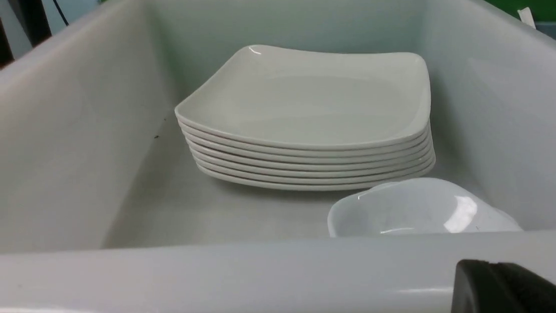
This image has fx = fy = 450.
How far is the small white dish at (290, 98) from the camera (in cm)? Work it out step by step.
Actual size ≈ 24.0 cm
Edge pixels: (193, 92), (430, 105)
Apparent size = √((430 - 193)² + (105 - 92)²) = 237 px
Depth = focal length × actual size / apparent size = 450 × 24.0 / 237 = 45.6 cm
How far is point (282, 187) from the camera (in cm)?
39.6
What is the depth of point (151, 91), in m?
0.537
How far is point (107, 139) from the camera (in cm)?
40.9
